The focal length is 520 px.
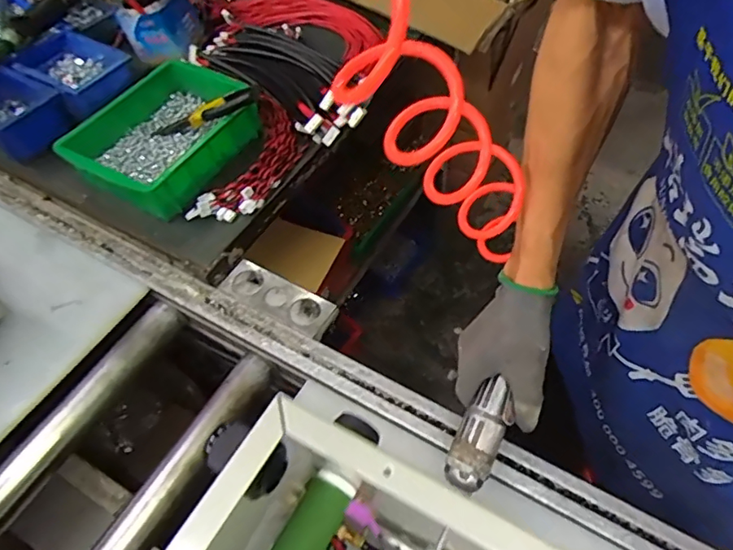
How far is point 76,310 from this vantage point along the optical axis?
67.4 centimetres

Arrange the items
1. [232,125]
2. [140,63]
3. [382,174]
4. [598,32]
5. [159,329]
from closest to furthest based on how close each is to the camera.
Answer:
[598,32] → [159,329] → [232,125] → [140,63] → [382,174]

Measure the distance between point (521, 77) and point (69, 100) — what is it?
1.04 metres

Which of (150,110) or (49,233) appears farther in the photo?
(150,110)

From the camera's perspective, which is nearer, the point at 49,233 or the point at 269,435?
the point at 269,435

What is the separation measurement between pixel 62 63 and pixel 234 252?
1.526ft

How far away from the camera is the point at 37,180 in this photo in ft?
2.52

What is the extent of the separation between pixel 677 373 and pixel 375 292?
106.5cm

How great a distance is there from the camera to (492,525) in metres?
0.23

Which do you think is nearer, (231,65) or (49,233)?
(49,233)

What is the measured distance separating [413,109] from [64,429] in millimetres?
521

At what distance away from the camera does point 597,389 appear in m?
0.60

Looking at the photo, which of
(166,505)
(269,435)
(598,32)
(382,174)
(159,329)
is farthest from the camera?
(382,174)

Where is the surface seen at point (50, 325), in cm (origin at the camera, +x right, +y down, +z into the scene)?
(-38.6, 6.2, 66.6)

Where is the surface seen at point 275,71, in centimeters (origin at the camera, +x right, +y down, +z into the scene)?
(-15.3, -34.4, 89.4)

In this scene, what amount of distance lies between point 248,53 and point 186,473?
2.214 ft

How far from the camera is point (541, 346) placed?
47.0 cm

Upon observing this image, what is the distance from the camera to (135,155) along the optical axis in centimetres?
77.7

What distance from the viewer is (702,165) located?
11.18 inches

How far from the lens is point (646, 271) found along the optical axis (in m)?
0.44

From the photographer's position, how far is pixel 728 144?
253 mm

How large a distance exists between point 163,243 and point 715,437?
0.66m

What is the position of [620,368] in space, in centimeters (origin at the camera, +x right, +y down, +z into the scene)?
(25.7, 9.5, 51.5)
